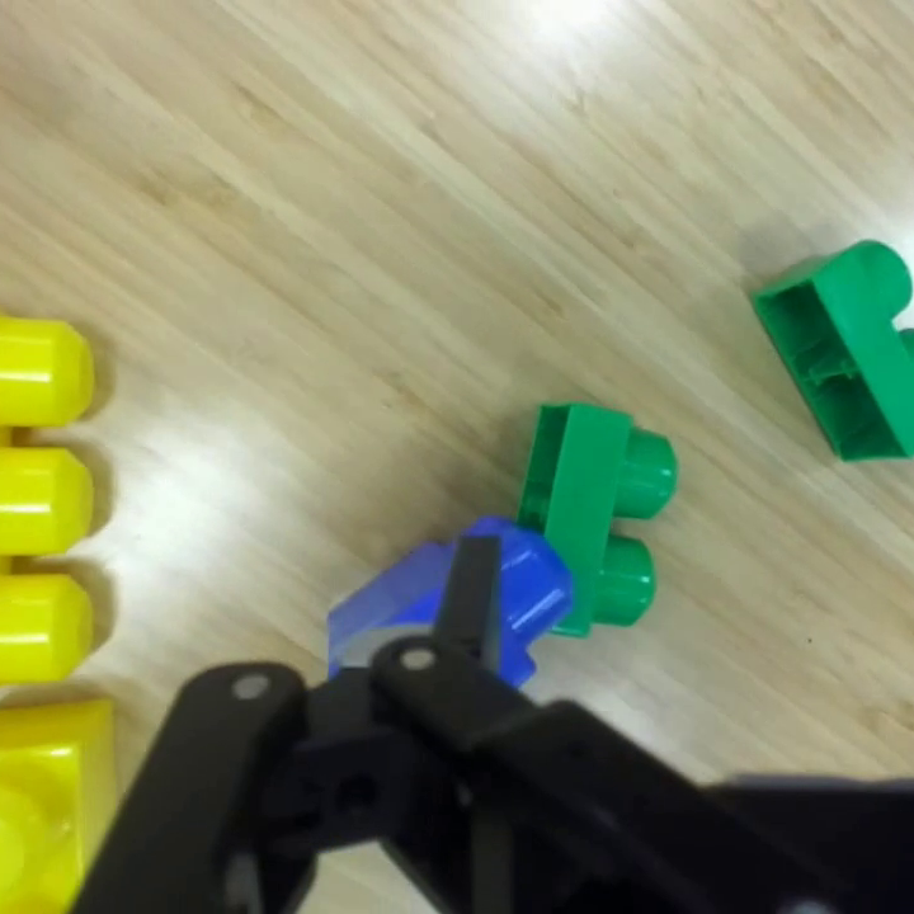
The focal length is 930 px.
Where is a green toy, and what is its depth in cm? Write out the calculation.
Position in the image: (583, 507)
Edges: (568, 635), (615, 410)
Size in the image = √((615 − 568)² + (635 − 410)²) = 230 px
Physical size ≈ 6.0 cm
Depth = focal length × physical size ÷ size in the image = 930 × 6.0 ÷ 230 = 24.3 cm
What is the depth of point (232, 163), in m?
0.250
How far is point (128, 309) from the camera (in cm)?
24.5
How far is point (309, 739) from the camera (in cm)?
10.7
